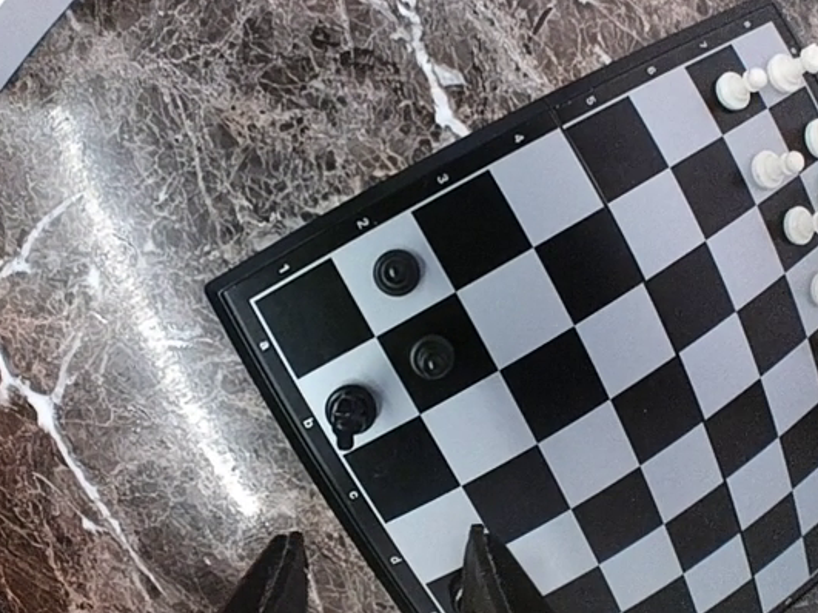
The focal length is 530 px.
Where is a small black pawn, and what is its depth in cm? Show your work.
Pixel: (352, 405)
Endpoints: (331, 423), (377, 406)
Span in the image = sqrt((377 - 331)^2 + (423 - 406)^2) = 49 px
Real span ≈ 1.7 cm
Depth = focal length * real span / span in the image = 530 * 1.7 / 49 = 18.4 cm
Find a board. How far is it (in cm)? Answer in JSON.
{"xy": [638, 416], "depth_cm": 17.9}
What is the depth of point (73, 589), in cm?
20.6
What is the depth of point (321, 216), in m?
0.183
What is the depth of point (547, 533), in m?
0.181
